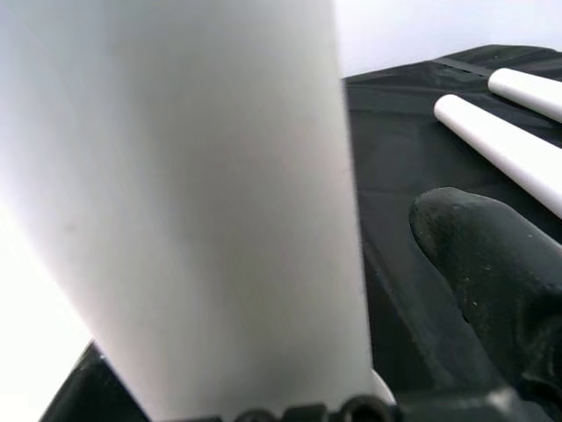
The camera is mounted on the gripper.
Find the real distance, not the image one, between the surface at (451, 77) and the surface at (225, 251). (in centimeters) They're about 58 cm apart.
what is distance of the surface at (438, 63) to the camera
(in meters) Around 0.53 m.
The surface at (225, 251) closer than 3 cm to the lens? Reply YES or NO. NO
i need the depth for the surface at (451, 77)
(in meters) Looks like 0.53 m.
